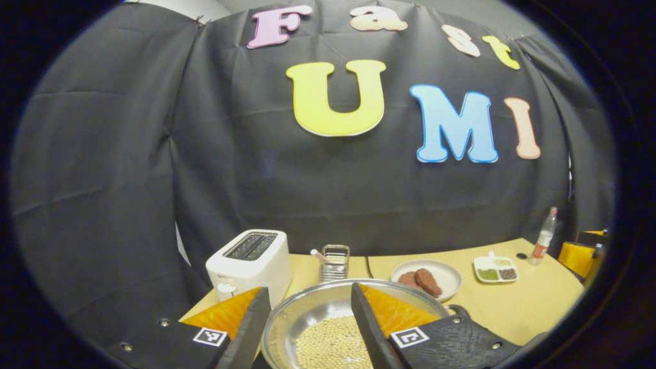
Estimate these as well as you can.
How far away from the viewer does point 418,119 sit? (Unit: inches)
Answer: Looks like 24.4 in.
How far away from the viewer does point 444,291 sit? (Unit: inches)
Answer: Looks like 16.2 in.
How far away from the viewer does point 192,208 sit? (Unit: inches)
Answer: Looks like 27.0 in.
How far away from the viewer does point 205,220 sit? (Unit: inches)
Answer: Looks like 27.3 in.
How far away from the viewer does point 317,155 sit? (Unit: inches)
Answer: Looks like 25.5 in.
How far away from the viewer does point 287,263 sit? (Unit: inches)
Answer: Looks like 19.5 in.
